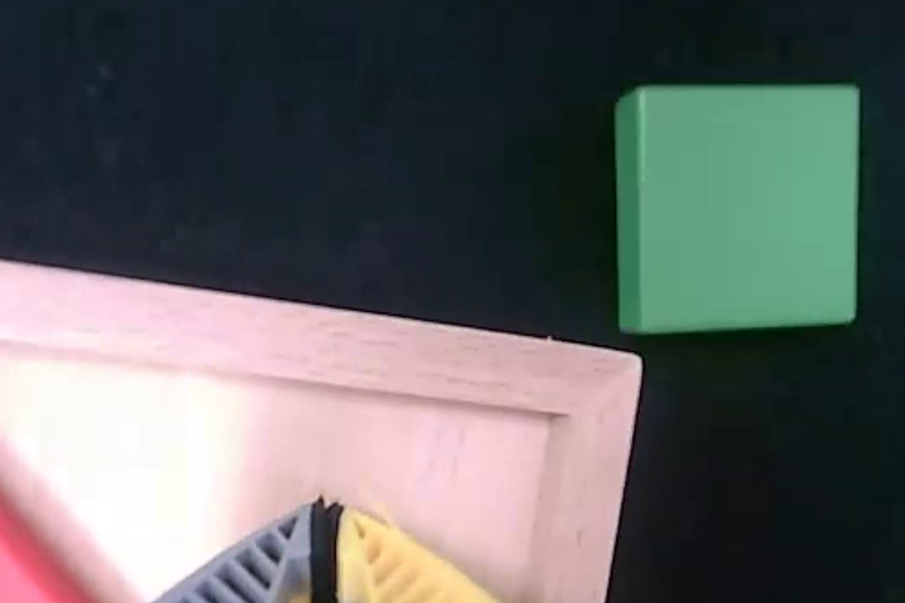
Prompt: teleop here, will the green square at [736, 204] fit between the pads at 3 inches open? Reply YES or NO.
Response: YES

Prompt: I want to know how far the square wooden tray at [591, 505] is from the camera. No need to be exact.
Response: Approximately 5 inches

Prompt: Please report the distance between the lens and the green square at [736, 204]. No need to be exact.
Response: Approximately 5 inches

